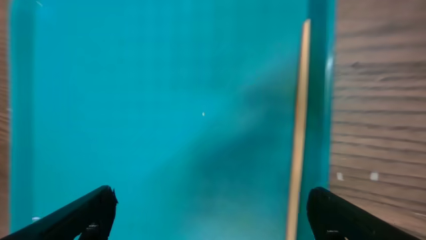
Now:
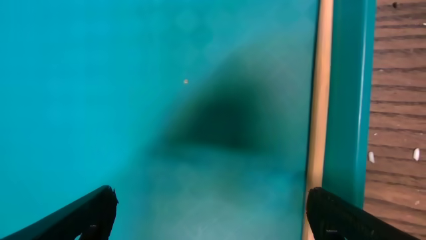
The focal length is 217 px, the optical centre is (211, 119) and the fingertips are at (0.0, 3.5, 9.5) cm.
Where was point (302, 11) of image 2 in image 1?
[287, 66]
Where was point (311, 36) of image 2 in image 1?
[293, 86]
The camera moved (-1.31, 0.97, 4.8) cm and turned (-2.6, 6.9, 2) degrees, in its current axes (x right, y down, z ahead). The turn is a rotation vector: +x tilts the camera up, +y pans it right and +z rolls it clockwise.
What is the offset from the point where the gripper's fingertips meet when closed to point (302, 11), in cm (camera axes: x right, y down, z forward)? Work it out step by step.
Same point in image 1: (287, 66)
Lens distortion: small
With the camera's turn undone = (287, 66) rotated by (2.6, -6.9, -2) degrees = (257, 55)
Parallax in x = 257 - 302 = -45 px
Pixels from centre = 257 - 211 = 46 px
Depth = (focal length × move right - pixels from centre × move ahead) / parallax = (217 × (-1.31) - 46 × 4.8) / (-45) = (-284.27 - 220.8) / (-45) = -505.07 / (-45) = 11.2 cm
Right of the camera = (x - centre x) × depth / focal length = (302 - 211) × 11.2 / 217 = 4.7 cm
Down from the camera = (y - centre y) × depth / focal length = (11 - 119) × 11.2 / 217 = -5.6 cm
From the fingertips = (right, down, depth) - fingertips = (4.7, -5.6, 11.2) - (0.0, 3.5, 9.5) = (4.7, -9.1, 1.7) cm
If I closed now, would that point be between the fingertips? no
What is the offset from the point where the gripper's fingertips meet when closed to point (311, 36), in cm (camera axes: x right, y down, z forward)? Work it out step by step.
Same point in image 1: (293, 86)
Lens distortion: small
With the camera's turn undone = (293, 86) rotated by (2.6, -6.9, -2) degrees = (264, 75)
Parallax in x = 264 - 311 = -47 px
Pixels from centre = 264 - 211 = 53 px
Depth = (focal length × move right - pixels from centre × move ahead) / parallax = (217 × (-1.31) - 53 × 4.8) / (-47) = (-284.27 - 254.4) / (-47) = -538.67 / (-47) = 11.5 cm
Right of the camera ≈ 5.4 cm
Down from the camera ≈ -4.4 cm
From the fingertips = (right, down, depth) - fingertips = (5.4, -4.4, 11.5) - (0.0, 3.5, 9.5) = (5.4, -7.9, 2.0) cm
If I closed now, would that point be between the fingertips? no
